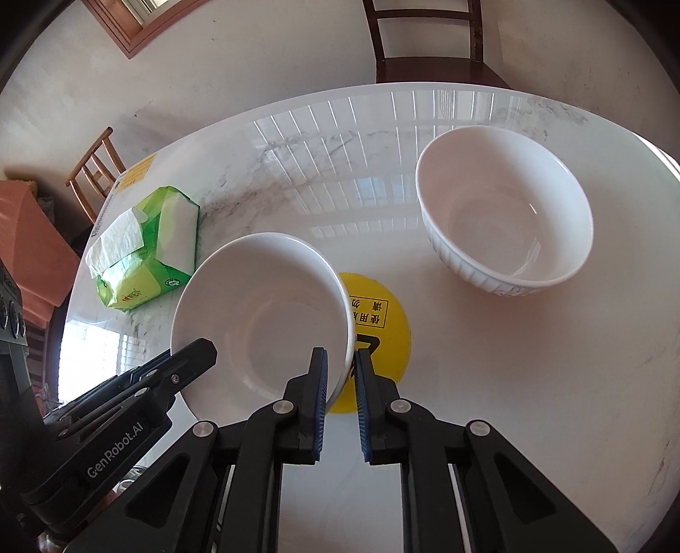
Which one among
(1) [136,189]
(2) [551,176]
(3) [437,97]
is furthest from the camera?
(1) [136,189]

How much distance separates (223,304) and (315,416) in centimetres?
11.3

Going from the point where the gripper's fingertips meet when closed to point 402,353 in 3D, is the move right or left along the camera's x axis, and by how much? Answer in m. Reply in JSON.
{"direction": "right", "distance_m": 0.040}

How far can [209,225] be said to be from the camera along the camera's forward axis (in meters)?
0.249

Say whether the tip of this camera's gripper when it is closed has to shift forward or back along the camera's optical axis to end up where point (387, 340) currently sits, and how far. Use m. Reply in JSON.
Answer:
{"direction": "forward", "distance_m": 0.039}

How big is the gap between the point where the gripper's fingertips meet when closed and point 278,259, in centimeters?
6.7

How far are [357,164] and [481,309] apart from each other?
0.166 meters

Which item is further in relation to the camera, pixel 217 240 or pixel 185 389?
pixel 217 240

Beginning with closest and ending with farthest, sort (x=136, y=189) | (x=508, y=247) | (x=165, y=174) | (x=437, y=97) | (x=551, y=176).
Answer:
(x=551, y=176) → (x=508, y=247) → (x=437, y=97) → (x=165, y=174) → (x=136, y=189)

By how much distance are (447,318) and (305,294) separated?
0.310ft

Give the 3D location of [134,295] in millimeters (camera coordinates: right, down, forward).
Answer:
(-206, 6, 206)

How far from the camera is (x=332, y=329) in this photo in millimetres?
157

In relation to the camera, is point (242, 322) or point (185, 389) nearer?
point (185, 389)

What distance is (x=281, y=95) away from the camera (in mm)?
745

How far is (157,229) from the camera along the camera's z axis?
19.2 cm

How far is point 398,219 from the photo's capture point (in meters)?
0.195

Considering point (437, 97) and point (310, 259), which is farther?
point (437, 97)

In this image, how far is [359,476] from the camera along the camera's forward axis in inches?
5.58

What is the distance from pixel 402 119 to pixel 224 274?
237 millimetres

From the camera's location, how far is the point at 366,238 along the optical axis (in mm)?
196

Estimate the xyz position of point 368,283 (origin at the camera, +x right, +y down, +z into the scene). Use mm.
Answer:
(21, -4, 184)

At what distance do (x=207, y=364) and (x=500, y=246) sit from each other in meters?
0.217

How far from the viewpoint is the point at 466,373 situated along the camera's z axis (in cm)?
14.8

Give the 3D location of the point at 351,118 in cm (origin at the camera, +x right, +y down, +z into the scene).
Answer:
(1.4, -19.5, 25.2)

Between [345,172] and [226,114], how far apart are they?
3.086ft

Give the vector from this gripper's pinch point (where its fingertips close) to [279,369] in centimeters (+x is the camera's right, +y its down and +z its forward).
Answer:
(-4.0, 1.6, 3.4)

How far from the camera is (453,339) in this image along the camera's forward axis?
0.157m
